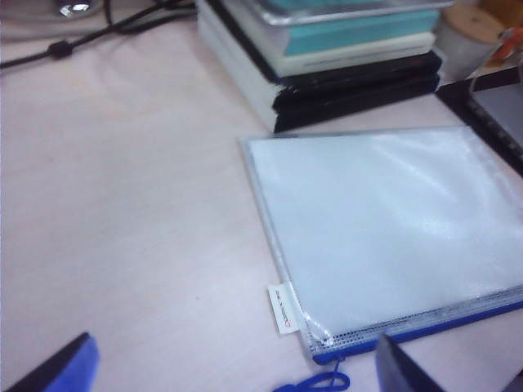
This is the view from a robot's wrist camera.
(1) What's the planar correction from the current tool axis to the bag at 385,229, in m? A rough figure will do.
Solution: 0.13 meters to the right, 0.13 meters down
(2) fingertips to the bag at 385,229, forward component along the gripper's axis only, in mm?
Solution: 254 millimeters
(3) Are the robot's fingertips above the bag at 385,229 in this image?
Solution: no
